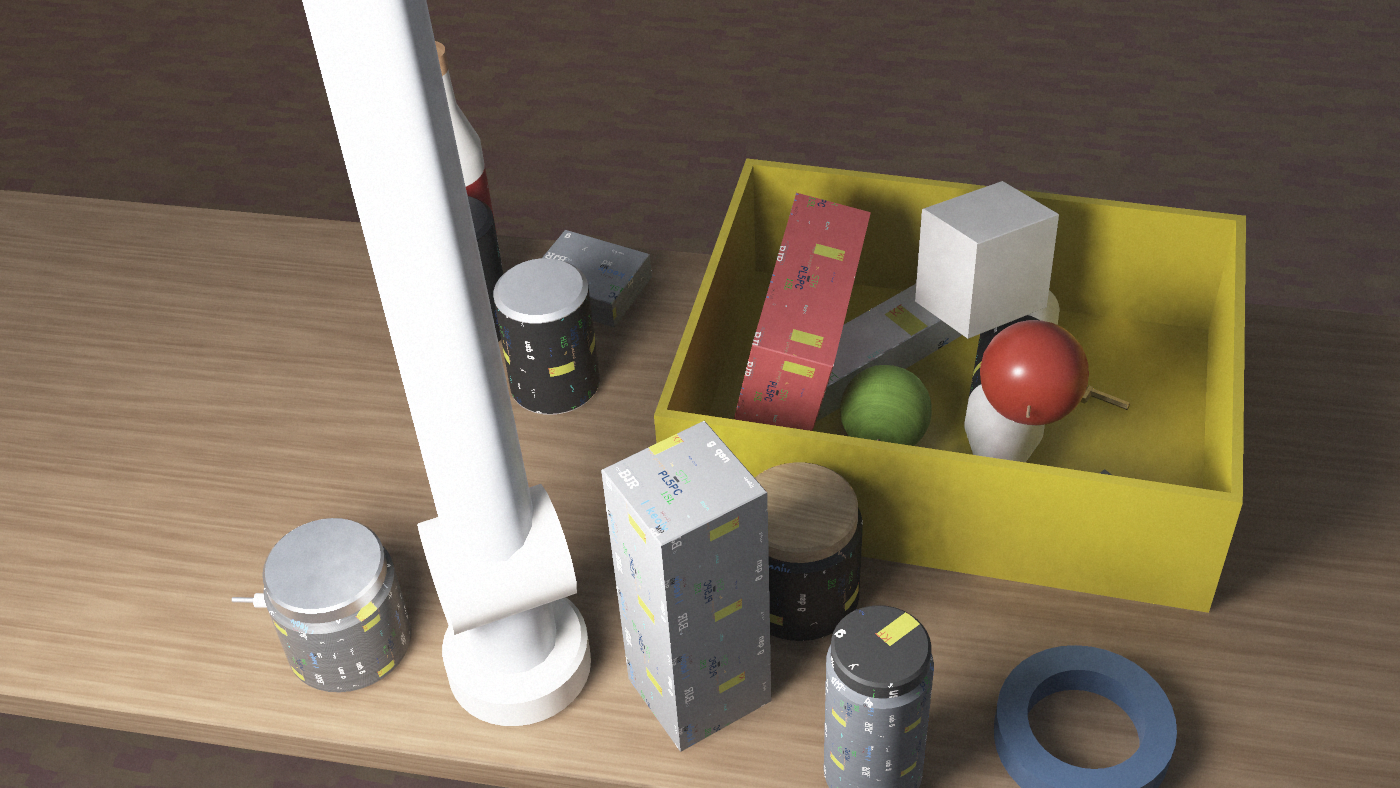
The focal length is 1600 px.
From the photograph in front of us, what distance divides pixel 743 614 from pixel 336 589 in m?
0.274

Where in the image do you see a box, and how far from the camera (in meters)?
[803, 314], 1.171 meters

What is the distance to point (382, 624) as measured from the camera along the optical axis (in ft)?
3.566

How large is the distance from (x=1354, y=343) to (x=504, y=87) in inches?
80.88

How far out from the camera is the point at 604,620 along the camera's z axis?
1.151 meters

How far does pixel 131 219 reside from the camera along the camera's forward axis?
1497 mm

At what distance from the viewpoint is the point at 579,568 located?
3.888 ft

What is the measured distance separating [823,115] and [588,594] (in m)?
1.940

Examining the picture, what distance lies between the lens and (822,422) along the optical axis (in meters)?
1.274

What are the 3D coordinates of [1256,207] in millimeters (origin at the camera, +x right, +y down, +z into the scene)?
(950, -318, 2728)

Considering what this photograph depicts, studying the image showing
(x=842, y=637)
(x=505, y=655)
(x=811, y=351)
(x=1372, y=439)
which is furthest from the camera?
(x=1372, y=439)

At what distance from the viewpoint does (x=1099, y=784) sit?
1015 millimetres

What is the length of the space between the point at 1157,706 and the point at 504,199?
1.970m

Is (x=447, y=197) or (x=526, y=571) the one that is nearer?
(x=447, y=197)

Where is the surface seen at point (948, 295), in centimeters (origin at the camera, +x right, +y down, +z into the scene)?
(19.2, -7.6, 123.4)

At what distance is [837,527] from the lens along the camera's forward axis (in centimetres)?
107.0

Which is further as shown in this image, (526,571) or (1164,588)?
(1164,588)

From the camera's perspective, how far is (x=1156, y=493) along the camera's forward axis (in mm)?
1060
